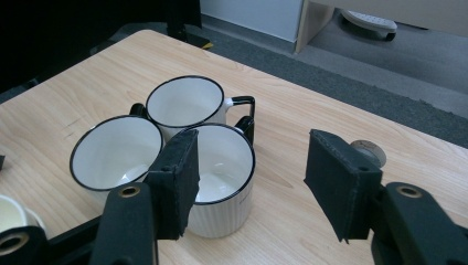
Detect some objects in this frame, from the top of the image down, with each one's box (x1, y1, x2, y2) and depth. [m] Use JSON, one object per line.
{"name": "office chair base", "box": [341, 10, 397, 41], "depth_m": 1.591}
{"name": "white mug with black rim", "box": [146, 75, 255, 142], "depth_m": 0.308}
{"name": "round metal object", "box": [350, 140, 386, 168], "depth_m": 0.336}

